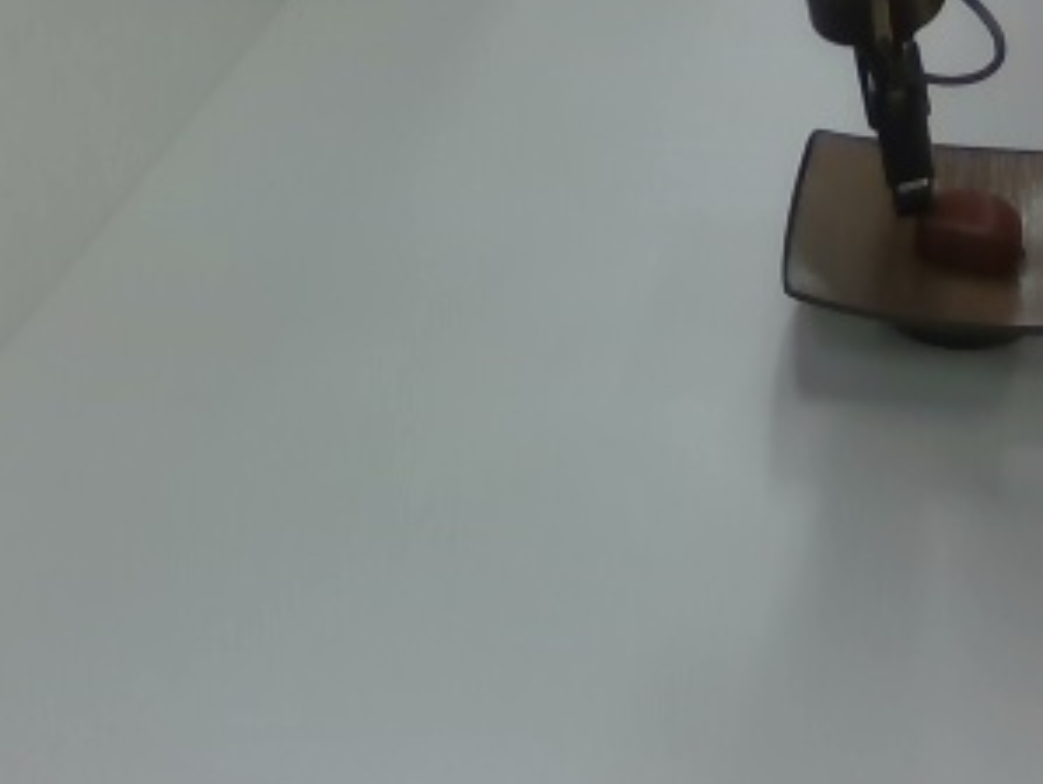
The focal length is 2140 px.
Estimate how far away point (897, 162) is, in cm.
121.2
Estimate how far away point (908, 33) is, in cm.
118.1
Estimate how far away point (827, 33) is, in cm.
119.9
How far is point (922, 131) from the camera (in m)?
1.19
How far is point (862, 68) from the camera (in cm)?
122.1
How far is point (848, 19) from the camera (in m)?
1.18
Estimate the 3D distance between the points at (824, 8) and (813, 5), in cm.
1.1
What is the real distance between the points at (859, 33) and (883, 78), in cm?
3.4
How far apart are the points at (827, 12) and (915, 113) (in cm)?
7.4
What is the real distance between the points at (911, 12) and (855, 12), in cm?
3.1
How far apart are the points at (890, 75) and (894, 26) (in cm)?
3.0
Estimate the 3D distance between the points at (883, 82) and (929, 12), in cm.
4.6
